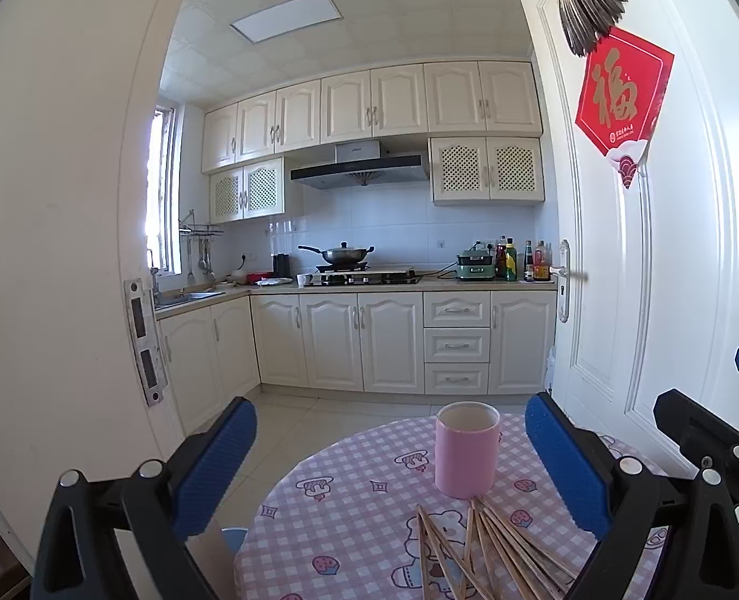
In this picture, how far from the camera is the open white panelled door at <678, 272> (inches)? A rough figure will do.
16 inches or so.
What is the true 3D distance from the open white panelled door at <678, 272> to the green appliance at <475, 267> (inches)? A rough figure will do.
About 63 inches, straight-line.
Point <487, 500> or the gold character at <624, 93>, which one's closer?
Point <487, 500> is in front.
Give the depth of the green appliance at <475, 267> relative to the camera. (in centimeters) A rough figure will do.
Estimated at 198 centimeters.
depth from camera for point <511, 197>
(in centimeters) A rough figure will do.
It's roughly 197 centimeters from the lens.
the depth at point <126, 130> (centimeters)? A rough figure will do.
Looks like 25 centimeters.
